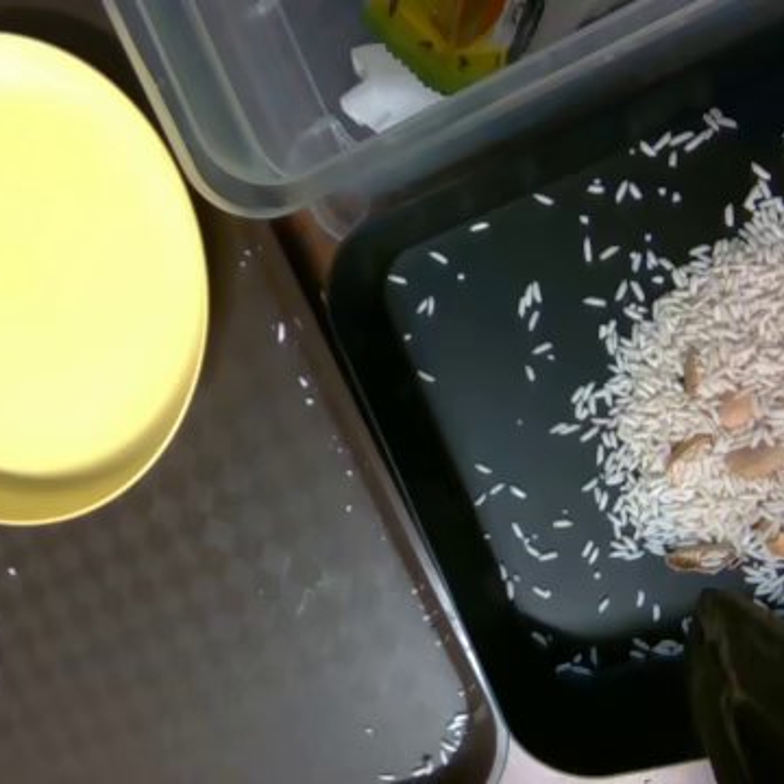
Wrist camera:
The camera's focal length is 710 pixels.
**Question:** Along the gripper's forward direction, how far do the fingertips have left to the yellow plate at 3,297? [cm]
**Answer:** around 20.4 centimeters

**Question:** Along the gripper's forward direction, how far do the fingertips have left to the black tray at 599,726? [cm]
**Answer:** around 10.4 centimeters

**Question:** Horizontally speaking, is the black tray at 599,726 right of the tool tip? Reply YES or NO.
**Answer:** YES

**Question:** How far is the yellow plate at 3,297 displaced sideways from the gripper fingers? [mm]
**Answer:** left by 134 millimeters

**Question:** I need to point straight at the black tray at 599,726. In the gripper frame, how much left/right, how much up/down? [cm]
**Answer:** right by 9.5 centimeters, down by 13.9 centimeters

